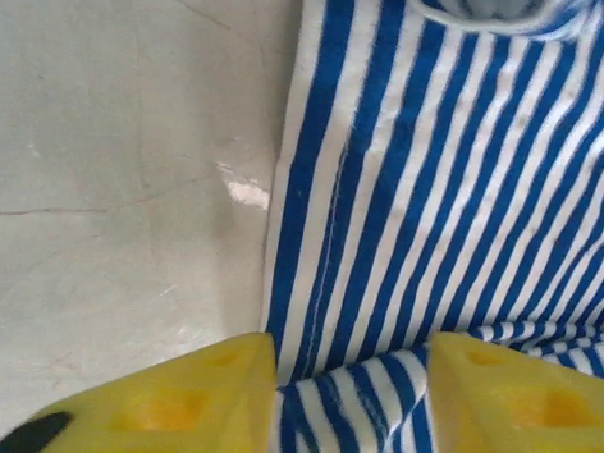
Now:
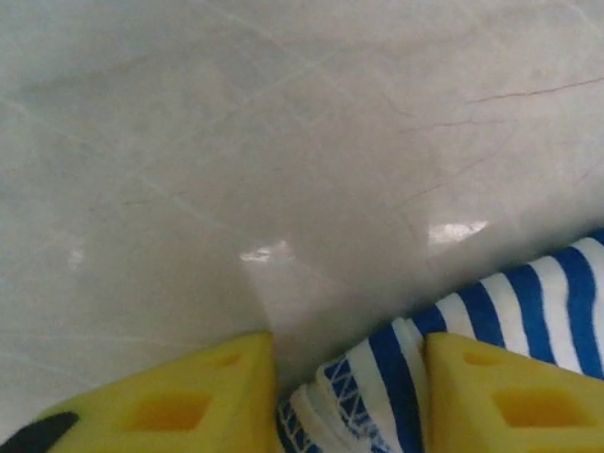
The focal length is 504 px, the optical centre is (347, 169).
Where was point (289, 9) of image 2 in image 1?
out of view
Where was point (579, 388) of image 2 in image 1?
on the gripper
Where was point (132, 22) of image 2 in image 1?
out of view
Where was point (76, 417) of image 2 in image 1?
on the gripper
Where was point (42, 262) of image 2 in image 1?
out of view
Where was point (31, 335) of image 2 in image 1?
out of view
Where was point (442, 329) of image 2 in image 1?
on the gripper
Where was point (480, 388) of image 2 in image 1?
on the gripper
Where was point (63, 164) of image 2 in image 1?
out of view
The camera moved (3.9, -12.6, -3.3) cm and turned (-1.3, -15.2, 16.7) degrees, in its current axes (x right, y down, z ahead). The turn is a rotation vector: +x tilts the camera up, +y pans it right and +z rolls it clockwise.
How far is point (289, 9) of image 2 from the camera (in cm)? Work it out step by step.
In image 1: out of view, so can't triangulate
Estimated depth ~ 6.7 cm
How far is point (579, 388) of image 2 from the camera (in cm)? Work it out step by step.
In image 1: it moves with the camera, so can't triangulate
Estimated depth ~ 6.8 cm
